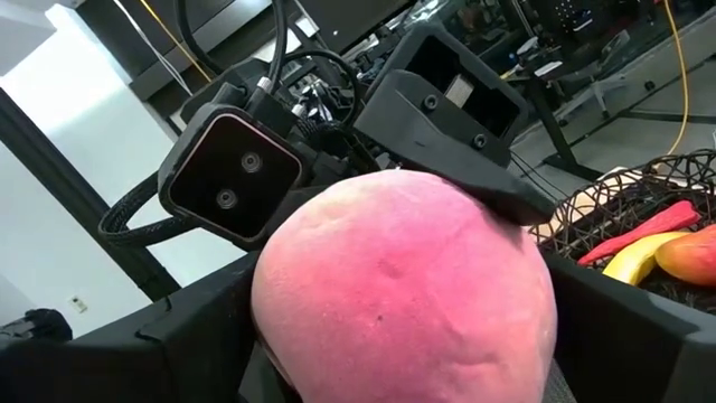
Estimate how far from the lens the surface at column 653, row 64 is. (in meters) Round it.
Measured from the camera, the surface at column 653, row 64 is 3.11 meters away.
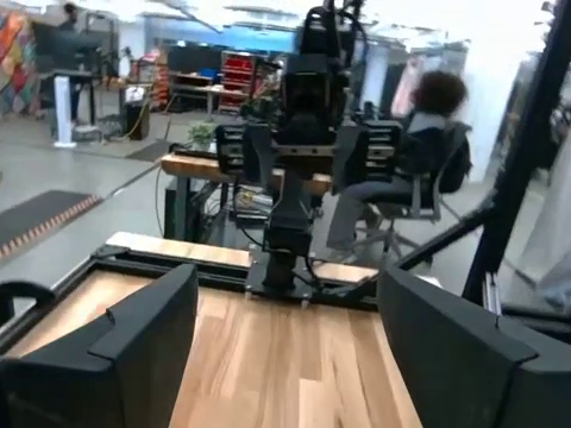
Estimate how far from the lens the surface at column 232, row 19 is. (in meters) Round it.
Measured from the camera, the surface at column 232, row 19 is 5.01 meters away.
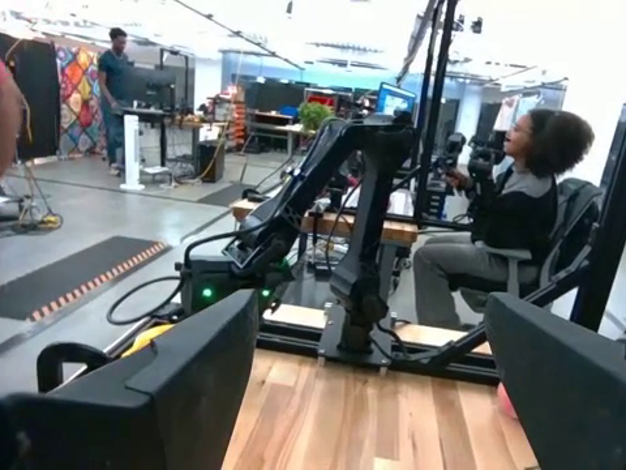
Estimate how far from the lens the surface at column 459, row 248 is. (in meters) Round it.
Measured from the camera, the surface at column 459, row 248 is 1.85 meters away.
